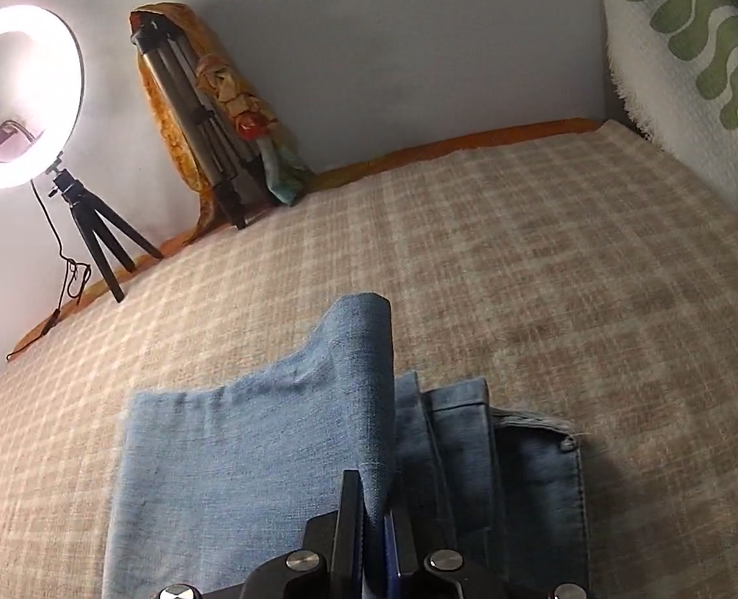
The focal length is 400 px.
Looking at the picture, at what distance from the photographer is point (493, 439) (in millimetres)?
155

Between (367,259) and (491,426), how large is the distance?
0.714 feet

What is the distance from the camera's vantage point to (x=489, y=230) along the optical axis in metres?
0.331

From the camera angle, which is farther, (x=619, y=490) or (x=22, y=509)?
(x=22, y=509)

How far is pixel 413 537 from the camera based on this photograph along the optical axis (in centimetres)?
8.0

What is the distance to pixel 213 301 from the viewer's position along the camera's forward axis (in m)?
0.387

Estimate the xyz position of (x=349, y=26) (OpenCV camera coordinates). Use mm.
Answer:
(-19, -330, 404)

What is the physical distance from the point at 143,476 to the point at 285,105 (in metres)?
0.439

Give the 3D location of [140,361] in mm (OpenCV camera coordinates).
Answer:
(-231, 55, 362)

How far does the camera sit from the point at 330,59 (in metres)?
0.431

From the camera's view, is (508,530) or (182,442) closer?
(508,530)

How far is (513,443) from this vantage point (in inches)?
6.10

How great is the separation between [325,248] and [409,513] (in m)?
0.313

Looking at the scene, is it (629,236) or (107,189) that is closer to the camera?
(629,236)

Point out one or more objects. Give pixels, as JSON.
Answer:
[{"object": "ring light", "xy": [10, 97]}]

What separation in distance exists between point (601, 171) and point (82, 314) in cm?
70.7

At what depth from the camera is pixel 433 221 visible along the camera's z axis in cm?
36.3

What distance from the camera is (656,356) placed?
0.204 metres
